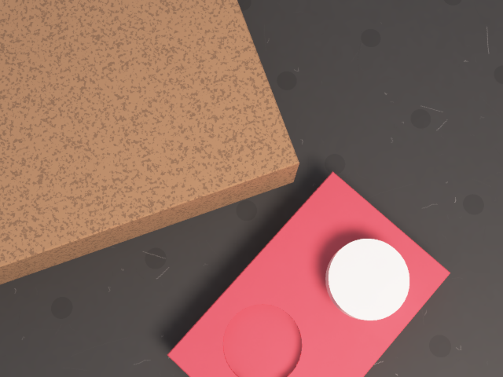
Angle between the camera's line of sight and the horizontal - 79 degrees
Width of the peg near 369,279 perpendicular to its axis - 0.04m
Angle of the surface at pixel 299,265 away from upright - 90 degrees
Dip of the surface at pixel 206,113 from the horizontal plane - 0 degrees
